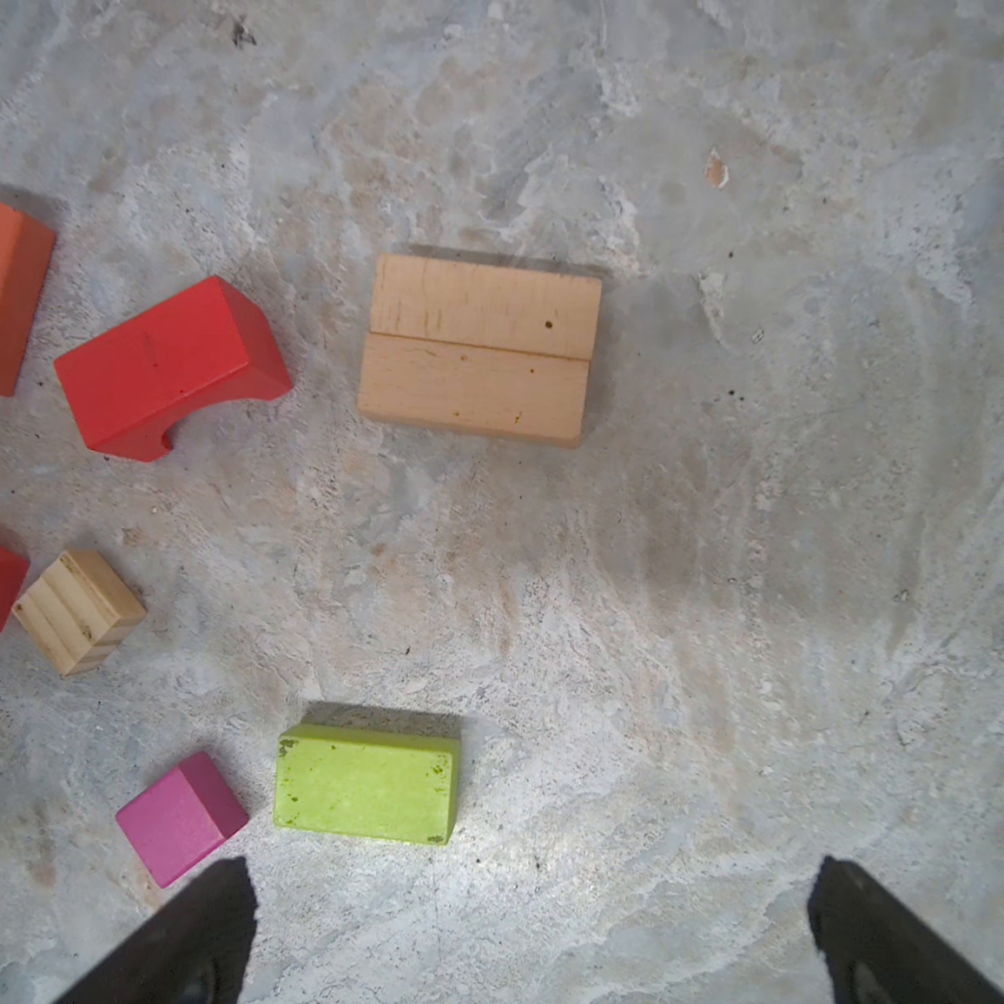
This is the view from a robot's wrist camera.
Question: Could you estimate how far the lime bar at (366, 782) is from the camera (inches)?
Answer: It's roughly 8 in from the lens.

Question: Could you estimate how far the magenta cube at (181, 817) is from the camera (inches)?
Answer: It's roughly 8 in from the lens.

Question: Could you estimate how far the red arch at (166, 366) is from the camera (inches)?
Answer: It's roughly 7 in from the lens.

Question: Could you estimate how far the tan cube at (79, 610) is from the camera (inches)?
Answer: It's roughly 8 in from the lens.

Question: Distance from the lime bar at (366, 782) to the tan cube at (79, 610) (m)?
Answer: Around 0.12 m.

